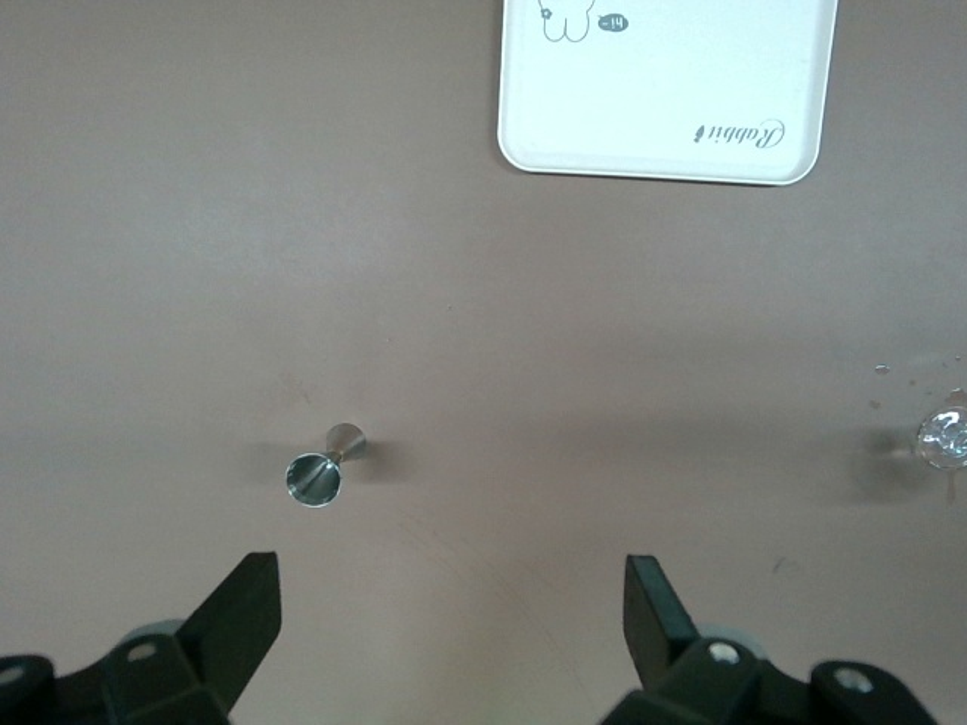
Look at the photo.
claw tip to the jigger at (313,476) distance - 0.371 metres.
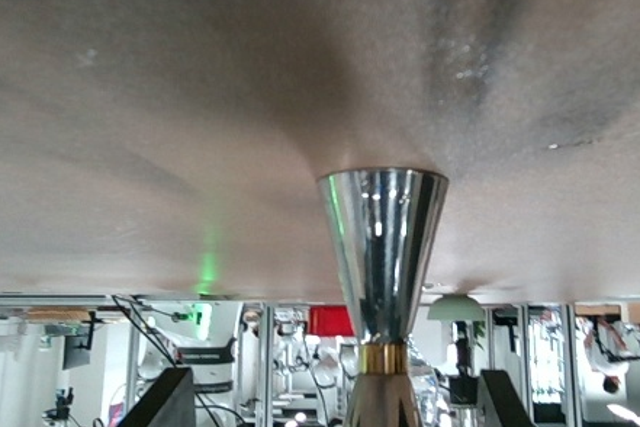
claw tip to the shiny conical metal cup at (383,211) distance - 0.060 metres.
